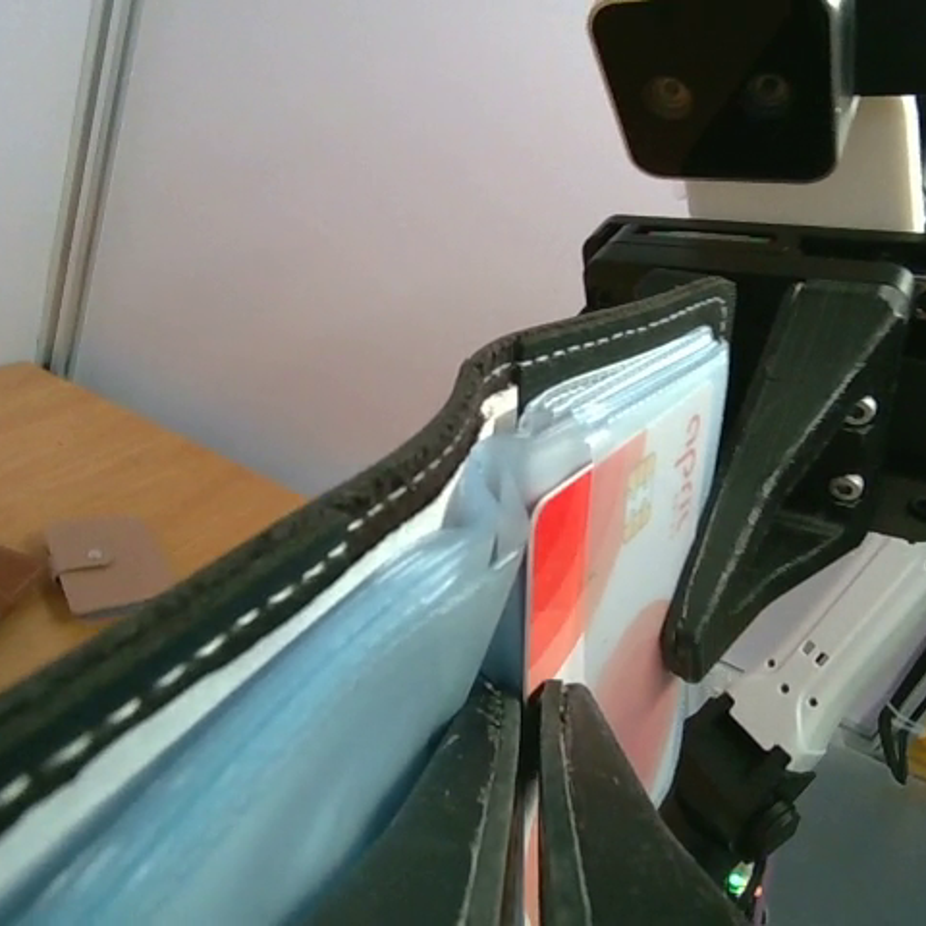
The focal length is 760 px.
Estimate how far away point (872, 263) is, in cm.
15.2
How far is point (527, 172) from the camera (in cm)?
70.4
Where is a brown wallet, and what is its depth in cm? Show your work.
Location: (108, 560)
Edges: (55, 575), (159, 549)
Size in pixels = √((159 - 55)² + (575 - 549)²) = 107 px
Actual size ≈ 7.7 cm
Distance from the camera = focal length × actual size / size in pixels = 760 × 7.7 / 107 = 54.7 cm
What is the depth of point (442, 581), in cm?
7.0
